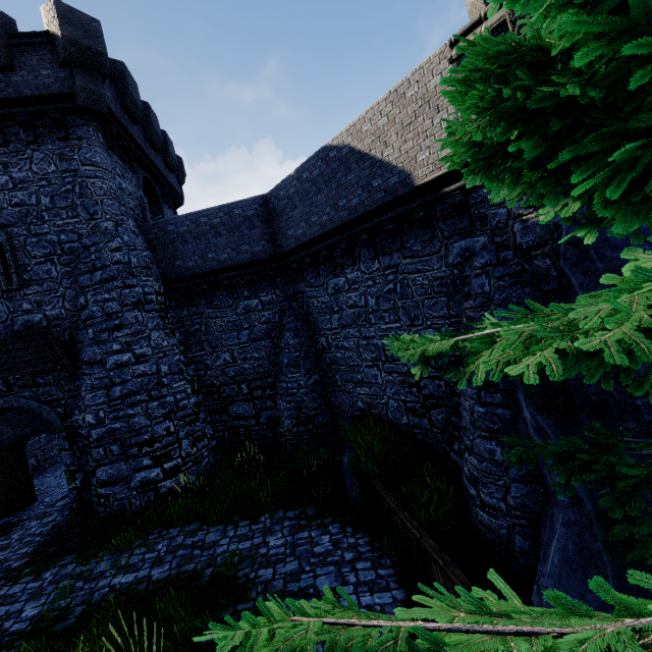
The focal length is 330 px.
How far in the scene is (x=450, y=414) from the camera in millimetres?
9000

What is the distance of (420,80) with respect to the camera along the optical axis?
748 centimetres

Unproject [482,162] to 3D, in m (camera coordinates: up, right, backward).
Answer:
(1.02, 0.97, -2.03)

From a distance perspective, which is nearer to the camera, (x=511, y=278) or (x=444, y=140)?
(x=444, y=140)

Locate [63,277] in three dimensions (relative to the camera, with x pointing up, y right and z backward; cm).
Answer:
(176, -952, -1183)

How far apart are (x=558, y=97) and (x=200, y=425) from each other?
45.1 feet

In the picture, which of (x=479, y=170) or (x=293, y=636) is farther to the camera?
(x=479, y=170)

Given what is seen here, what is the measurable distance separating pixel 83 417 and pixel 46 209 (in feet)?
24.7

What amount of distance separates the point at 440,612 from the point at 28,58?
17.6 meters

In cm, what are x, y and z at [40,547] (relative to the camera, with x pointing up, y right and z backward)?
(-650, -838, -956)

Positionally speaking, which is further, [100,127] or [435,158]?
[100,127]

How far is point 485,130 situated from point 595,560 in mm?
6189

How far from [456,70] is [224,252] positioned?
13210 millimetres

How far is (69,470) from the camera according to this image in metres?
11.9

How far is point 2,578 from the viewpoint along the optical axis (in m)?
8.62

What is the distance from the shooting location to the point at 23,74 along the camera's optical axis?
434 inches

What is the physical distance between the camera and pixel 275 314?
14.2 m

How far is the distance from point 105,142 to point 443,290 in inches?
540

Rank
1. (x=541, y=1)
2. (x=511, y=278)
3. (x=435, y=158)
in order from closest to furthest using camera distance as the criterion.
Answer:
(x=541, y=1)
(x=511, y=278)
(x=435, y=158)

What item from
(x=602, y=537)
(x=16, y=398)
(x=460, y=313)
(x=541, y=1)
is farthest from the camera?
(x=16, y=398)

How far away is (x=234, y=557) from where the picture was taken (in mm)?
7781

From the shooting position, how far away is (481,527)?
712 centimetres

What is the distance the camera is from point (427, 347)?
2.42 meters
